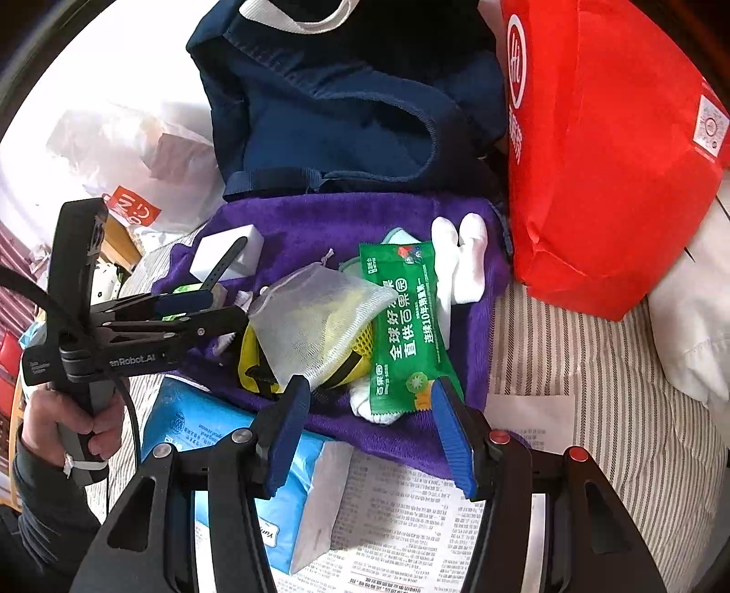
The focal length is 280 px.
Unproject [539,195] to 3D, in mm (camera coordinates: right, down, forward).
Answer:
(99, -68, 134)

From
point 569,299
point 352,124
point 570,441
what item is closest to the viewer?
point 570,441

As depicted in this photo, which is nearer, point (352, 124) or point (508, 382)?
point (508, 382)

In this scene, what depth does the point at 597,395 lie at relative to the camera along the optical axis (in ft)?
0.496

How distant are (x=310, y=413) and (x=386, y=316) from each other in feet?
0.253

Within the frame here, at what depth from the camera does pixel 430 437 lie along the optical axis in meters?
0.141

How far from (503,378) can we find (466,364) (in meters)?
0.043

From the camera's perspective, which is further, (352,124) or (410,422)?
(352,124)

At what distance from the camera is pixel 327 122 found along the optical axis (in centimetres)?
27.5

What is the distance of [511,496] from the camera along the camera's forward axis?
5.1 centimetres

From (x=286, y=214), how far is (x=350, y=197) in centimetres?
8.2

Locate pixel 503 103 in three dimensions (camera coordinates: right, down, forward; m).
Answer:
(0.122, -0.191, 0.185)

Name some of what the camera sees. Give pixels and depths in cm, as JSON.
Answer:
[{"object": "green packet", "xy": [406, 319], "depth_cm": 17.5}]

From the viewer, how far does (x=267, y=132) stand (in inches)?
11.72

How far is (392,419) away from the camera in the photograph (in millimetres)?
158

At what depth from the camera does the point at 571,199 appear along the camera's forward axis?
11.5cm

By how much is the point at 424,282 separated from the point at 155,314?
22.0 centimetres

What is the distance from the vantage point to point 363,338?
173 mm
